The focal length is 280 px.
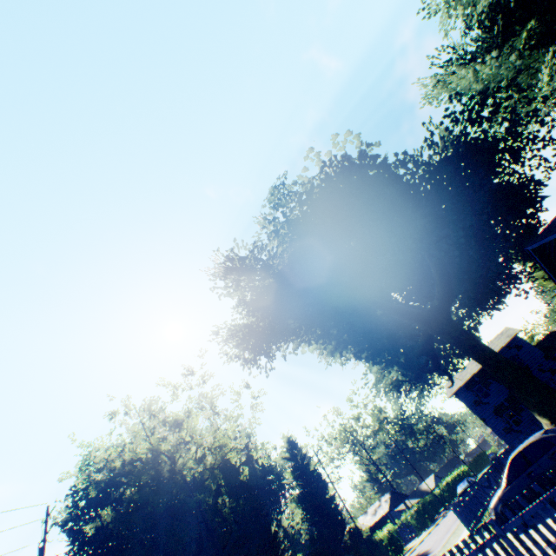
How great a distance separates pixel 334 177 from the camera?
1892 centimetres

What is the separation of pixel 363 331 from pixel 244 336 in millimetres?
10723

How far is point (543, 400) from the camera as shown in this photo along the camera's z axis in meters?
17.8

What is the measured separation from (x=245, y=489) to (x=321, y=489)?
60.7 ft

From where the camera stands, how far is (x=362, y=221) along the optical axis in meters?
18.5

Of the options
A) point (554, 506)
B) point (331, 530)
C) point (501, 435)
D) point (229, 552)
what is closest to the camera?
point (554, 506)

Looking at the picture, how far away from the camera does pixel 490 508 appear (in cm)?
1043

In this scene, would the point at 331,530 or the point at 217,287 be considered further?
the point at 331,530

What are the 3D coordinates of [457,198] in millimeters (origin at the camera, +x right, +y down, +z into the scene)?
(10254, -4544, 15891)

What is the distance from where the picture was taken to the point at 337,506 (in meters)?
35.7

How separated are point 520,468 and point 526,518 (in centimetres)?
638

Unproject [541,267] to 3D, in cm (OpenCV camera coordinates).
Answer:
(1351, -56, 1424)

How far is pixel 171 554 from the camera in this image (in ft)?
133

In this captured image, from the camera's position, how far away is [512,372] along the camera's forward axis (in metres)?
19.3

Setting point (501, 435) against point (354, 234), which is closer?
point (354, 234)

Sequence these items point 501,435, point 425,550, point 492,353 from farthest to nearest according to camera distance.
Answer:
point 501,435
point 425,550
point 492,353

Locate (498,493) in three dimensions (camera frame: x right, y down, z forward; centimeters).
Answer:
(816, 796, 1030)

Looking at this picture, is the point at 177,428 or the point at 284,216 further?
the point at 177,428

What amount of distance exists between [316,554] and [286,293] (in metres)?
35.4

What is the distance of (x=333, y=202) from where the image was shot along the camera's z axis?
1873 cm

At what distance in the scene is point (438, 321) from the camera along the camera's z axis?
22453 millimetres

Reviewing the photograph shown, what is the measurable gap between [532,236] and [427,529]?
39.6m

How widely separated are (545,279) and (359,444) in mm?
58772
